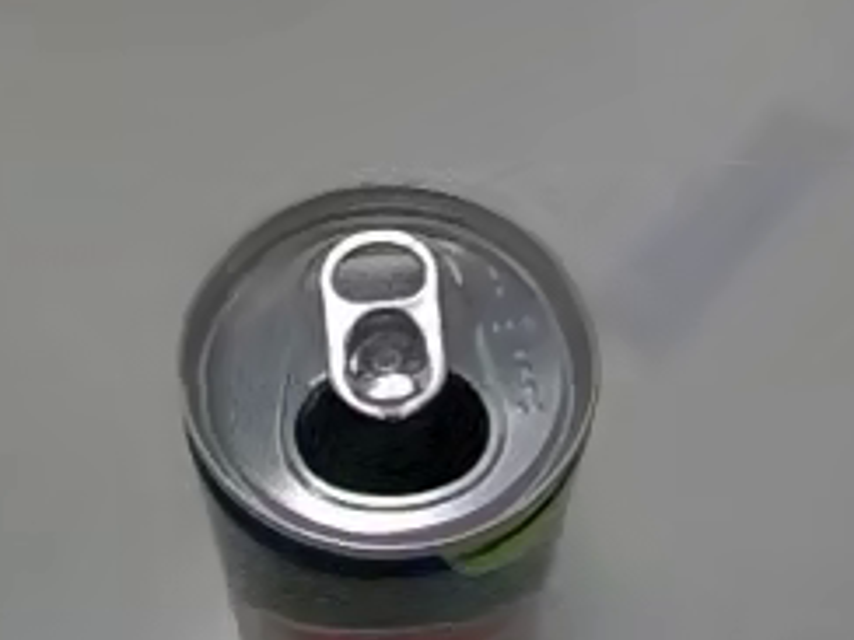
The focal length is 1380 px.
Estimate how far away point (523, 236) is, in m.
0.182
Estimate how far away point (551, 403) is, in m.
0.167
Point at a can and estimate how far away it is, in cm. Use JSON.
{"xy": [386, 445], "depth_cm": 16.4}
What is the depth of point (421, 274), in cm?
17.4
